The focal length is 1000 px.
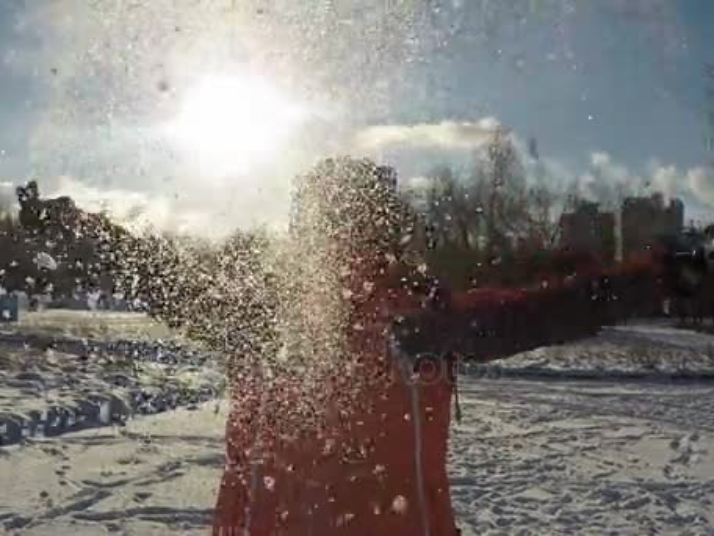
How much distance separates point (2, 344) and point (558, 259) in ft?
52.3

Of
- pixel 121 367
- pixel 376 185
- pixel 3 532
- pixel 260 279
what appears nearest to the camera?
pixel 376 185

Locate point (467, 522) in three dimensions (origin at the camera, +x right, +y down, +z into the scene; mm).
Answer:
(608, 1402, 5496)

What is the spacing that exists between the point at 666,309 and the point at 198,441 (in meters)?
6.35

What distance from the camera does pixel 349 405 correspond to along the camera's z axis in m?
2.43

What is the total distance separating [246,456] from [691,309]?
3.87 ft

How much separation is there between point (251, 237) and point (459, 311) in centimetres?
81

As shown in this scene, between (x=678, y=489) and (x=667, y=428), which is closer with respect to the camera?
(x=678, y=489)

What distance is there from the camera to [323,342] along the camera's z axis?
2468mm

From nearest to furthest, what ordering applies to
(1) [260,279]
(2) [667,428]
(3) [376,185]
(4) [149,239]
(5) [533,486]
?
1. (3) [376,185]
2. (1) [260,279]
3. (4) [149,239]
4. (5) [533,486]
5. (2) [667,428]

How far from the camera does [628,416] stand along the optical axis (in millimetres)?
10667

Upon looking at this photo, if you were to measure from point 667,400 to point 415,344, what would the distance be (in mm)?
10829

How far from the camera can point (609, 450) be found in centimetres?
826

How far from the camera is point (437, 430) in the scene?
2.45m

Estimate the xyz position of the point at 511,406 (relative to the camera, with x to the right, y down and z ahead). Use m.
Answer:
(1.74, 1.56, 11.24)

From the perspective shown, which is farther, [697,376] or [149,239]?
[697,376]

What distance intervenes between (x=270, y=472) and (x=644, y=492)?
4.58 metres

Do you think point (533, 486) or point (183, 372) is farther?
point (183, 372)

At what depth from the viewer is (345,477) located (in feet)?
7.93

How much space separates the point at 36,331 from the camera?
21.0m

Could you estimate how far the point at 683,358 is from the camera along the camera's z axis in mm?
17646

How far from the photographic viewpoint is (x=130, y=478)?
6464 mm

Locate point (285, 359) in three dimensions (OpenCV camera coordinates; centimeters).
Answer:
(-18, 24, 257)
